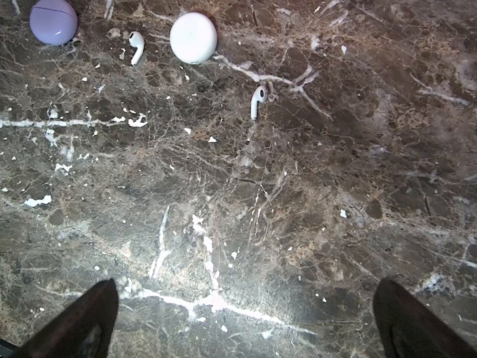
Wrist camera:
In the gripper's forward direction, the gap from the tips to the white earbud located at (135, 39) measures 24.2 cm.
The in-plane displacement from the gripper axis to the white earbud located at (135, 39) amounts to 11.5 cm left and 5.8 cm up.
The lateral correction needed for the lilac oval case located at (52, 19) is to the left.
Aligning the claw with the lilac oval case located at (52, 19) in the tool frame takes 20.5 cm left and 7.6 cm up.
